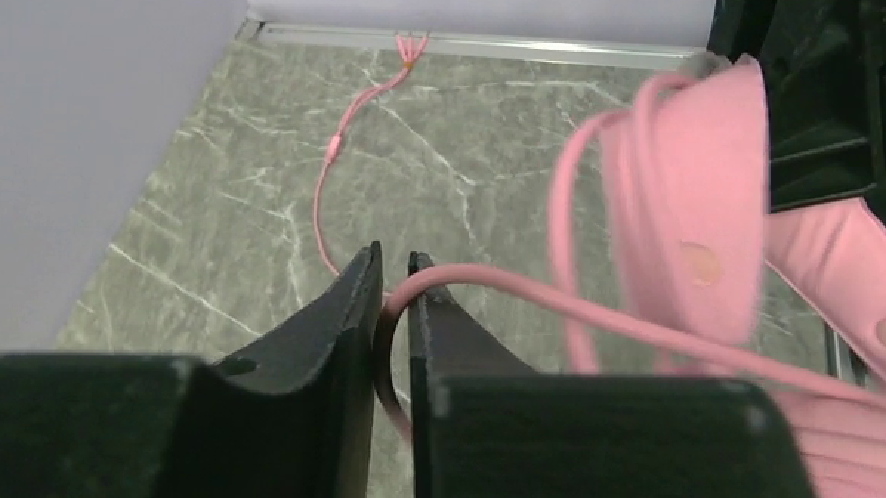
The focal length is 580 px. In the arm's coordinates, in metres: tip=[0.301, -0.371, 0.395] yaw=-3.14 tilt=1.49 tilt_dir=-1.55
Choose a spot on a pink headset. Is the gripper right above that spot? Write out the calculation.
Pink headset: at (685, 161)
Going straight down, the gripper lands at: (500, 486)
Error right in the picture ≈ 0.074 m
Error up in the picture ≈ 0.020 m
Picture right, in the arm's axes = (cos(yaw), sin(yaw)) = (cos(-3.14), sin(-3.14)) = (-1.000, -0.002)
Picture up, in the arm's axes = (-sin(yaw), cos(yaw)) = (0.002, -1.000)
Move = error right · picture right + error up · picture up = 0.074 · (-1.000, -0.002) + 0.020 · (0.002, -1.000) = (-0.074, -0.020) m
Goal = tip + move = (0.301, -0.371) + (-0.074, -0.020) = (0.227, -0.391) m
Length of the move = √((-0.074)² + (-0.020)²) = 0.077 m
Lined up (within 0.02 m)? 0.077 ≥ 0.02, so no
